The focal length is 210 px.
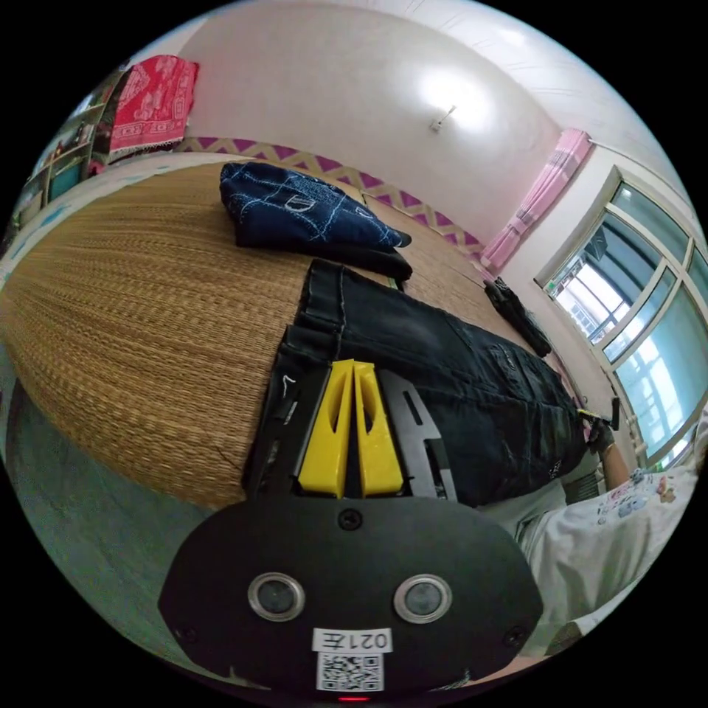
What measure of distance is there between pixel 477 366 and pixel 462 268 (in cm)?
92.2

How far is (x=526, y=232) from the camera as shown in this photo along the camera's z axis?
146.1 cm

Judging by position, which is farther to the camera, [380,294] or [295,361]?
[380,294]

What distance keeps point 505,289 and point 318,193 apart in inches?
32.89

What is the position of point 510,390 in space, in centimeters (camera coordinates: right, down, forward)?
(34.0, 7.2, 38.7)

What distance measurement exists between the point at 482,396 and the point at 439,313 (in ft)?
0.666

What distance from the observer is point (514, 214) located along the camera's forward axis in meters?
1.486

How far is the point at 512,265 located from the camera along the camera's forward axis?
5.489 ft

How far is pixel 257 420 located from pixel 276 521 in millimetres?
119

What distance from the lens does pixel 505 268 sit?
1.751 m

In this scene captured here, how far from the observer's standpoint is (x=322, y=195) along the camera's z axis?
0.366 meters

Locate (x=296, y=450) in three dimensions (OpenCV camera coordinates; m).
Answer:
(-0.022, 0.033, 0.069)

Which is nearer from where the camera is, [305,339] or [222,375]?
[222,375]

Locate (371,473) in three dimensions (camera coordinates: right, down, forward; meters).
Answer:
(0.004, 0.039, 0.064)

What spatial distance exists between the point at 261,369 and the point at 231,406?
0.045 meters

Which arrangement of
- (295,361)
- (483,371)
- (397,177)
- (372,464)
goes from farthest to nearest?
(397,177) > (483,371) > (295,361) > (372,464)

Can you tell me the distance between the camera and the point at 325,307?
0.257 meters

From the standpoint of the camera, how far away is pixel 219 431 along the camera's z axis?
12.9cm

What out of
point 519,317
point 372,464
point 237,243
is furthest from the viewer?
point 519,317

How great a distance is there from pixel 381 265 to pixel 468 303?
1.305 ft

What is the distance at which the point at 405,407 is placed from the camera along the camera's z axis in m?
0.088

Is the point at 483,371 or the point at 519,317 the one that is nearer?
the point at 483,371

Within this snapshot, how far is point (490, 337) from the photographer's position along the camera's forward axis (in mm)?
514
